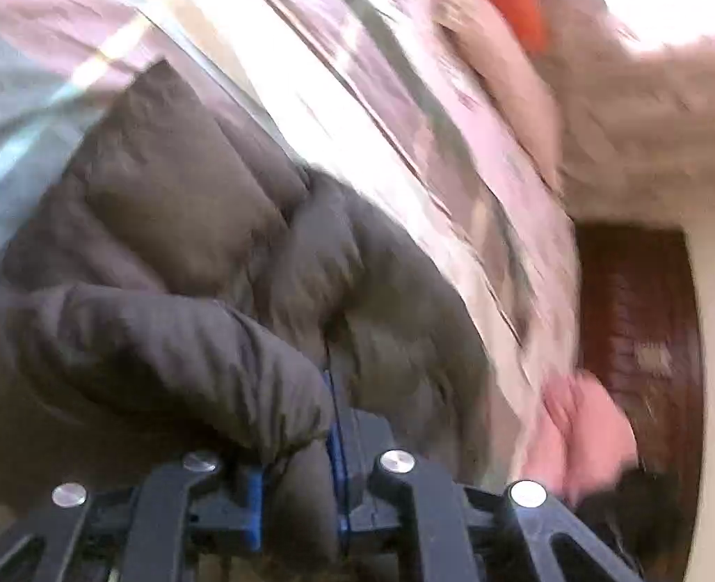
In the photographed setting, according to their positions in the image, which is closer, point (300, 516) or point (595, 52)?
point (300, 516)

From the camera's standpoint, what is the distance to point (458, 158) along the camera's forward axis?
0.75 meters

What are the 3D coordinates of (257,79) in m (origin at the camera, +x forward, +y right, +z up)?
(0.368, -0.091, 0.203)

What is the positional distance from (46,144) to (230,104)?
0.558 feet

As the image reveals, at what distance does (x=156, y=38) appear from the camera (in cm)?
28.0

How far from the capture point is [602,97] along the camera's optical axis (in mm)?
1271

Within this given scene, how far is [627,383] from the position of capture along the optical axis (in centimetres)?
136.6

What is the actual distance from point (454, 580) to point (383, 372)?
132 mm

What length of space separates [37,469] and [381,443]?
0.322ft

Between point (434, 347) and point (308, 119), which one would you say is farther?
point (308, 119)

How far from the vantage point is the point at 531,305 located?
3.318 ft

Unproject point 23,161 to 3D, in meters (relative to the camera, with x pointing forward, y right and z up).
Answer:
(0.204, -0.212, 0.083)

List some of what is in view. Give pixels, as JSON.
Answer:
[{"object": "dark grey puffer jacket", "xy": [185, 218]}]

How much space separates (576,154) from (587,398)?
3.256 ft

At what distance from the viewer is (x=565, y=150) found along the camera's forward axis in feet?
4.94

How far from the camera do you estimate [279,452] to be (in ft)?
0.28

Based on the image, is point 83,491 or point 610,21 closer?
point 83,491

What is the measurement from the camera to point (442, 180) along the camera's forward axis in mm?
676
